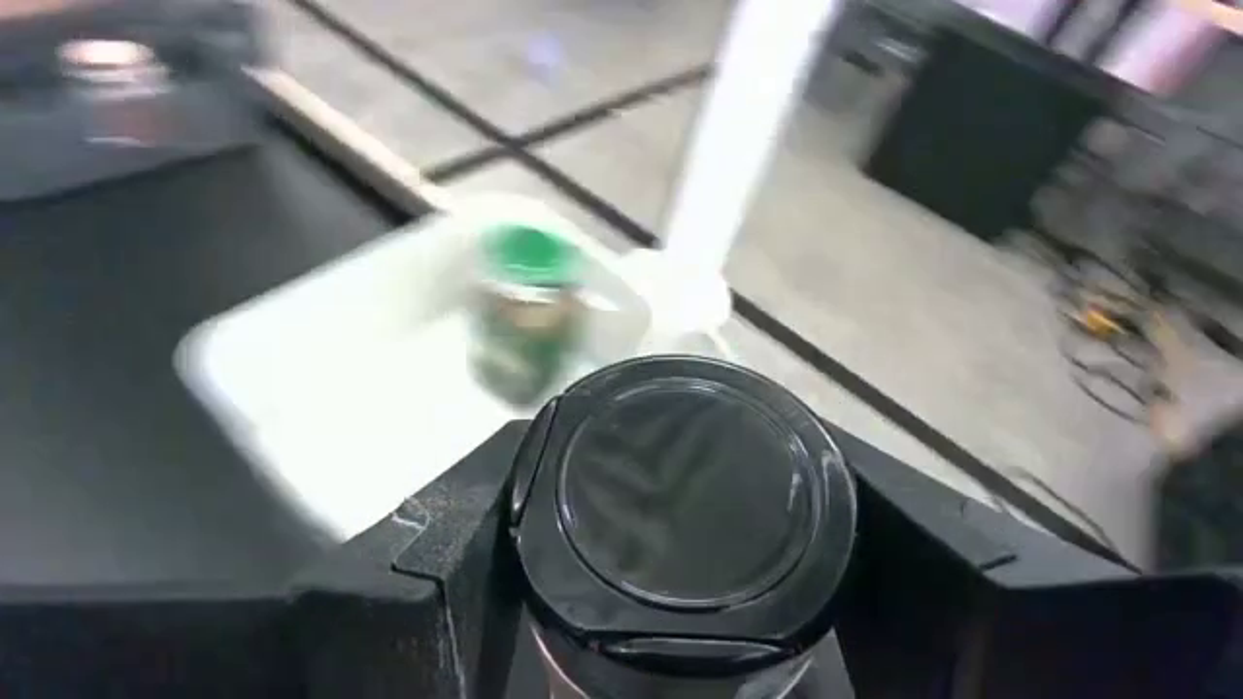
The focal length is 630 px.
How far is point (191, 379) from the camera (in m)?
0.342
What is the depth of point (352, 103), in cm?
202.4
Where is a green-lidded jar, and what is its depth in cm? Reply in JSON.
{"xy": [529, 294], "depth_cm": 29.8}
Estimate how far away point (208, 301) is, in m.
0.379
